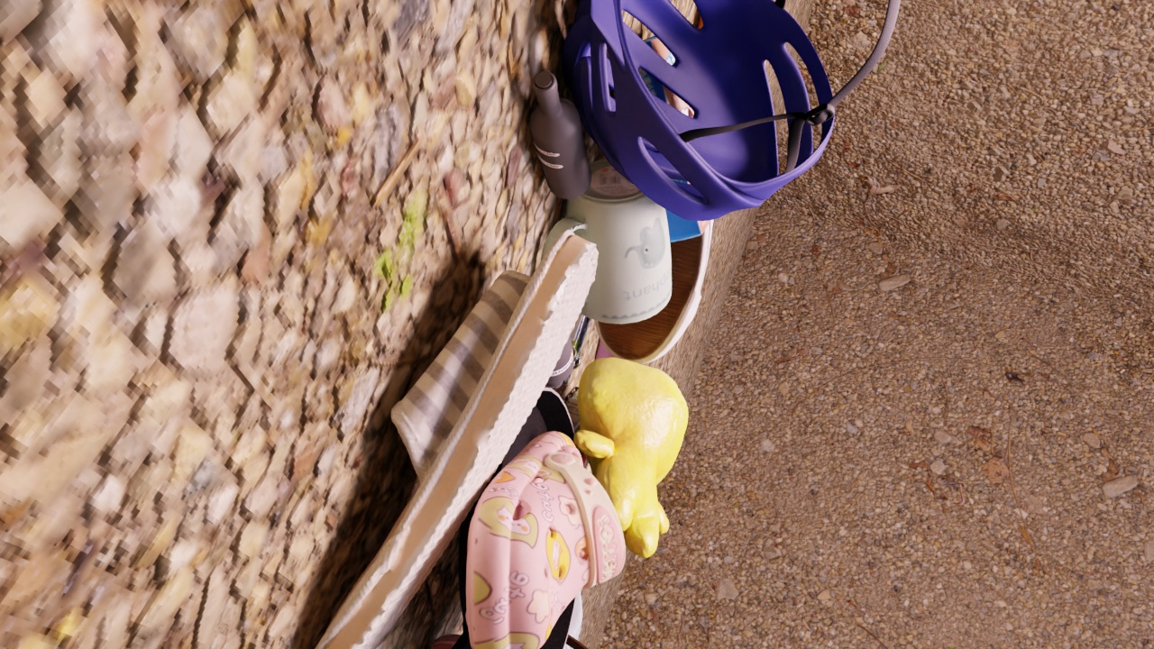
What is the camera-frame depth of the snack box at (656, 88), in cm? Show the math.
Opposite edges: (658, 40), (692, 238)
Physical size across the line of sight ≈ 16.0 cm
Apparent size = √((692 - 658)² + (238 - 40)²) = 201 px
Focal length ≈ 830 px
Distance = focal length · physical size / apparent size = 830 · 16.0 / 201 = 66.1 cm
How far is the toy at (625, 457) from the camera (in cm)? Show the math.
Opposite edges: (663, 371), (631, 550)
Physical size across the line of sight ≈ 16.0 cm
Apparent size = √((663 - 631)² + (550 - 371)²) = 182 px
Distance = focal length · physical size / apparent size = 830 · 16.0 / 182 = 73.0 cm
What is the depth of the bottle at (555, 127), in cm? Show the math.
Opposite edges: (543, 70), (569, 199)
Physical size across the line of sight ≈ 7.8 cm
Apparent size = √((569 - 543)² + (199 - 70)²) = 132 px
Distance = focal length · physical size / apparent size = 830 · 7.8 / 132 = 49.0 cm
